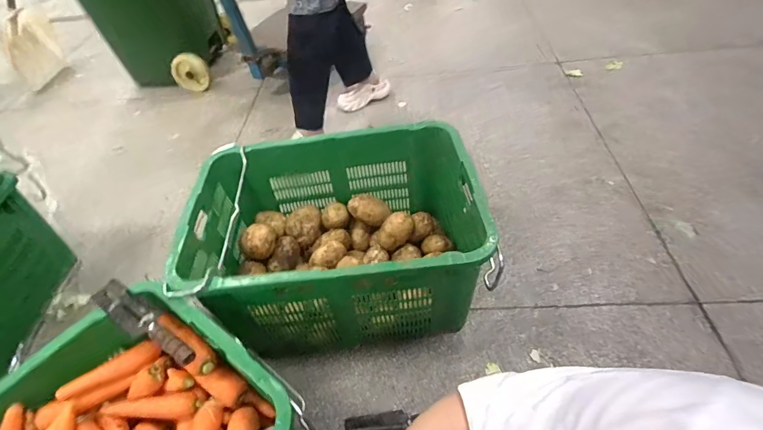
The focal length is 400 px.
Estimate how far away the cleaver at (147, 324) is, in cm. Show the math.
Endpoints: (98, 290), (194, 359)
True span: about 22.4 cm
Span in pixels = sqrt((194 - 98)^2 + (359 - 290)^2) = 118 px
Distance from the camera = focal length * true span / span in pixels = 400 * 22.4 / 118 = 75.9 cm
